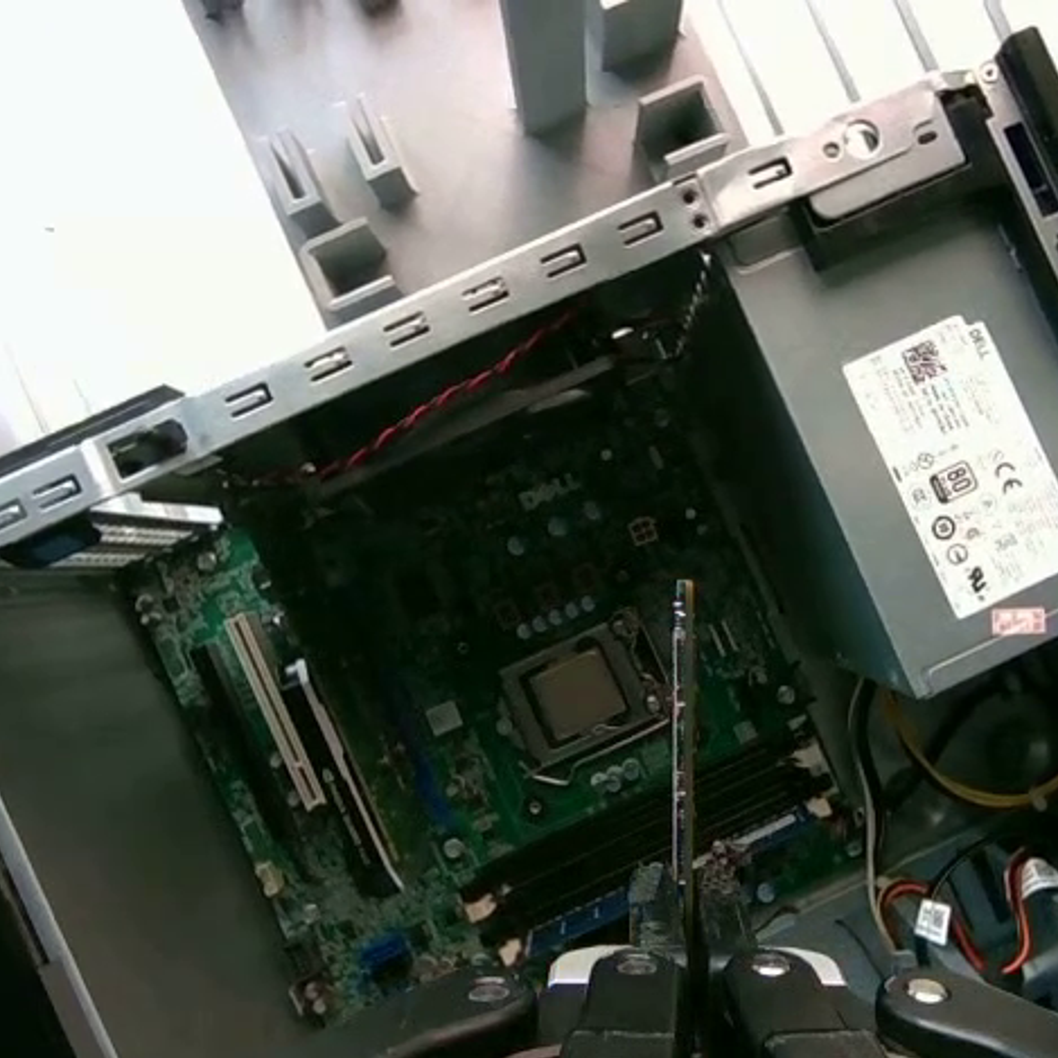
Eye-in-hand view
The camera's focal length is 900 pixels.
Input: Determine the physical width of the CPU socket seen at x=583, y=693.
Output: ~6.0 cm
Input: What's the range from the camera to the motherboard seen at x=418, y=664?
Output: ~38.2 cm
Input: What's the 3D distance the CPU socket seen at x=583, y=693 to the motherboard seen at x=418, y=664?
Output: ~7.2 cm
